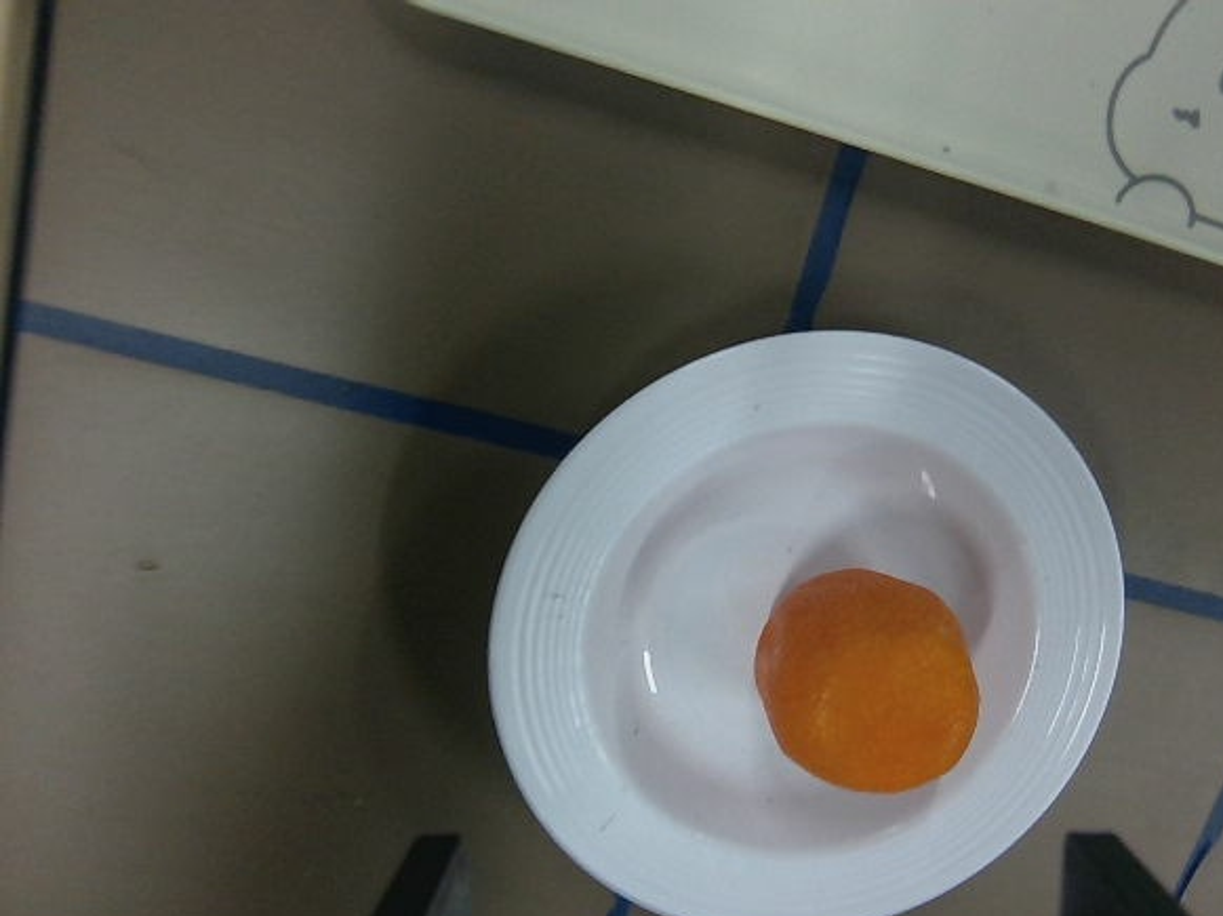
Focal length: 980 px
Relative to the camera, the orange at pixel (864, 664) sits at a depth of 300 mm.
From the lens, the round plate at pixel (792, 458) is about 324 mm away.
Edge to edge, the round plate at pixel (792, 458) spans 219 mm.
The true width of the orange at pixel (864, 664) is 66 mm.
